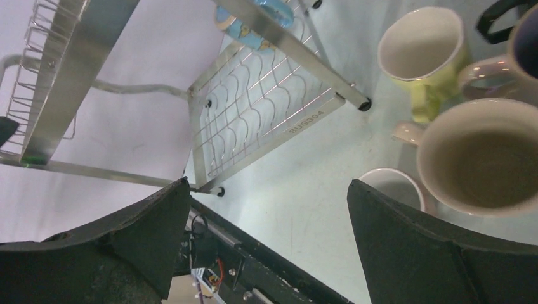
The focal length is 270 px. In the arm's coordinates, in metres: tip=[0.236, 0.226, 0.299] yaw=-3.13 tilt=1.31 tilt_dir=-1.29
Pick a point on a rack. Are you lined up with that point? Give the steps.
Rack: pixel (260, 96)
Where the gripper would land, going straight down: (426, 213)
Gap right in the image ≈ -0.251 m
Gap up in the image ≈ 0.242 m
Image right, in the arm's axes = (cos(yaw), sin(yaw)) = (cos(-3.13), sin(-3.13)) = (-1.000, -0.012)
Image up, in the arm's axes = (-sin(yaw), cos(yaw)) = (0.012, -1.000)
Move = gap right × image right + gap up × image up = -0.251 × (-1.000, -0.012) + 0.242 × (0.012, -1.000) = (0.254, -0.239) m
Goal = tip + move = (0.236, 0.226) + (0.254, -0.239) = (0.490, -0.013) m
Length of the move = √(0.254² + (-0.239)²) = 0.349 m
Lined up (within 0.02 m)? 0.349 ≥ 0.02, so no
